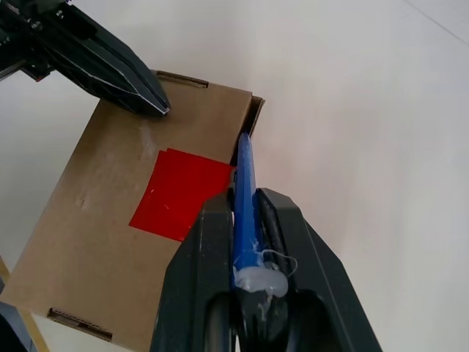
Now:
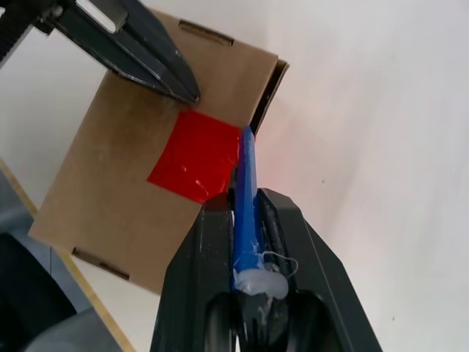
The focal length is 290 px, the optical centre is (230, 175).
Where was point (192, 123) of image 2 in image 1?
[171, 161]
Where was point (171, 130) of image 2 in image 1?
[150, 169]
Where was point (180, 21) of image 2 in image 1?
[157, 72]
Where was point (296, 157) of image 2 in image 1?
hidden
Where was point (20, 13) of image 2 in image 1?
moved
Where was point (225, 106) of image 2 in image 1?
[204, 143]
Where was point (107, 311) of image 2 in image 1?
out of view
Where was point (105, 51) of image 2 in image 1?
moved
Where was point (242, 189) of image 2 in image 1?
on the gripper
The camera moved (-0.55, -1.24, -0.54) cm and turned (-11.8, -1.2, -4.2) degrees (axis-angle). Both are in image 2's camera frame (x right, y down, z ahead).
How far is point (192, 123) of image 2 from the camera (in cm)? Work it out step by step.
Same point in image 1: (171, 161)
Lens distortion: small
Without the rotation = (171, 161) rotated by (11.8, 1.2, 4.2) degrees = (179, 96)
Shift in y = 96 - 123 = -27 px
Pixels from centre = 96 - 175 = -79 px
Depth = (focal length * move down - pixels from centre * move ahead) / shift = (290 * (-1.24) - (-79) * (-0.54)) / (-27) = (-359.6 - 42.66) / (-27) = -402.26 / (-27) = 14.9 cm
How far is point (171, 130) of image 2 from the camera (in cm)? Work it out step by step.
Same point in image 1: (150, 169)
Lens distortion: small
Without the rotation = (150, 169) rotated by (11.8, 1.2, 4.2) degrees = (157, 103)
Shift in y = 103 - 130 = -27 px
Pixels from centre = 103 - 175 = -72 px
Depth = (focal length * move down - pixels from centre * move ahead) / shift = (290 * (-1.24) - (-72) * (-0.54)) / (-27) = (-359.6 - 38.88) / (-27) = -398.48 / (-27) = 14.8 cm
